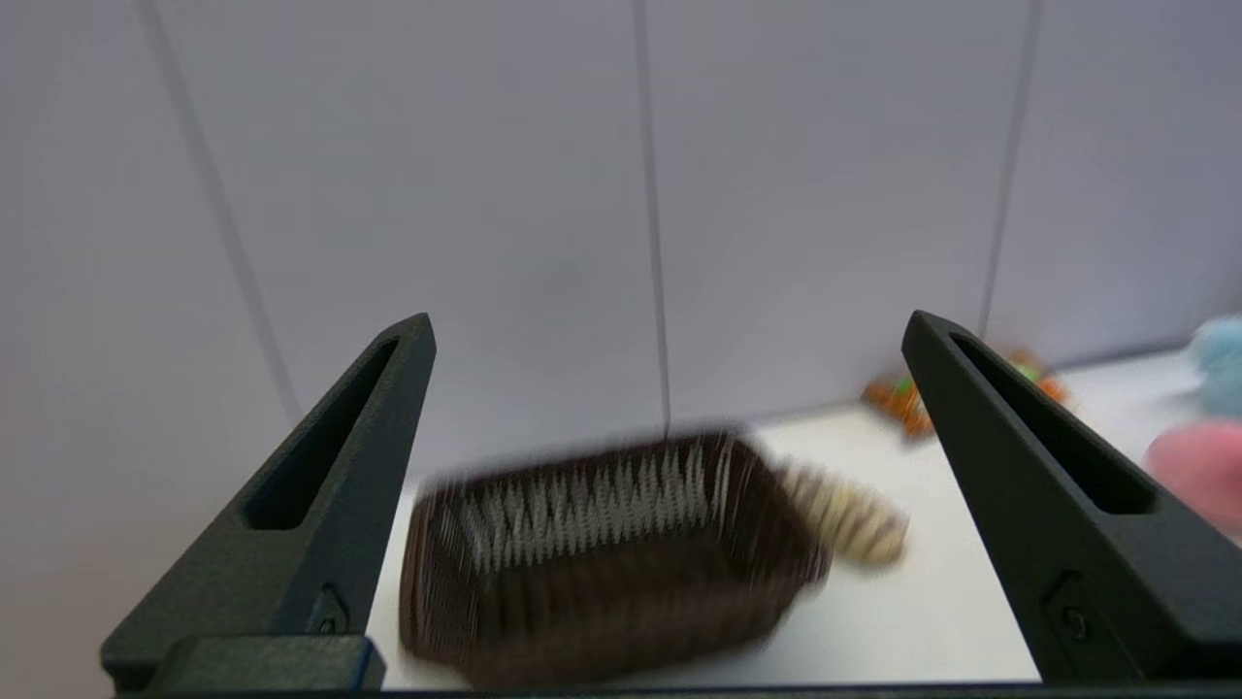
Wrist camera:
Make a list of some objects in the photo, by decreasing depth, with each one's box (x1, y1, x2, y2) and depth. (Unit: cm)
1. orange plush toy: [863, 350, 1068, 439]; 74.5 cm
2. dark brown basket: [400, 432, 829, 688]; 57.5 cm
3. beige striped plush toy: [780, 465, 908, 566]; 55.5 cm

